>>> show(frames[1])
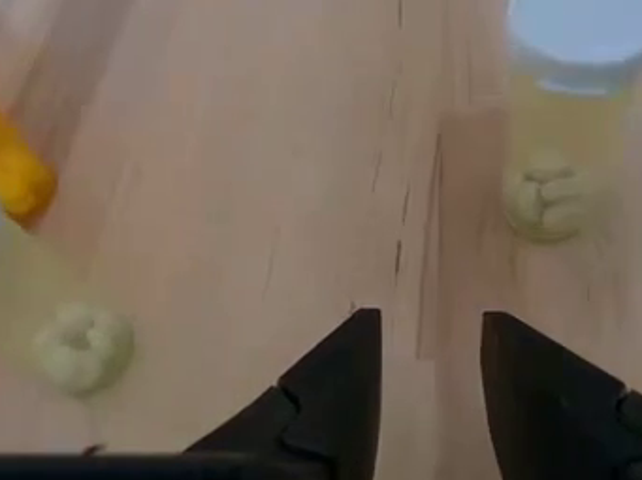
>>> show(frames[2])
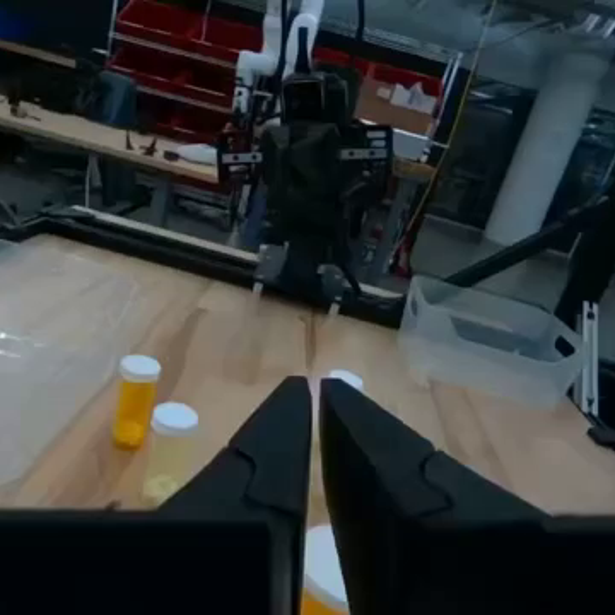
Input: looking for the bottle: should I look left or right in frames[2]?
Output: Left.
